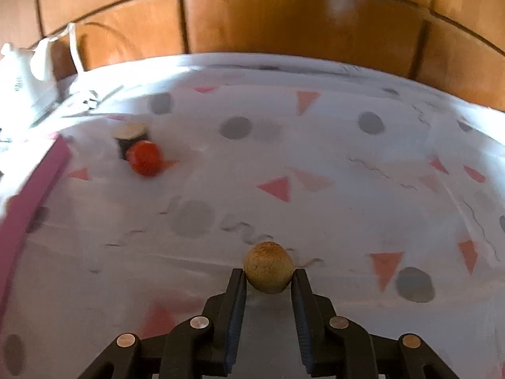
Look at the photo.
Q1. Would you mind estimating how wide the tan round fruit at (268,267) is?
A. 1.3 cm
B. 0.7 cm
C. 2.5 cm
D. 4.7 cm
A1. C

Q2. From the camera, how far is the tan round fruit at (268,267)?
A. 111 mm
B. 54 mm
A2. A

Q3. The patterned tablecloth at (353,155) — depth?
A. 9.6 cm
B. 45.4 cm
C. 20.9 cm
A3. C

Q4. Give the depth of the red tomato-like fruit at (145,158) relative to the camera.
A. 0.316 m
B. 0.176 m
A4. B

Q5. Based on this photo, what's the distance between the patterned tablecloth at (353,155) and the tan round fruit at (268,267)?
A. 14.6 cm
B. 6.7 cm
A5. A

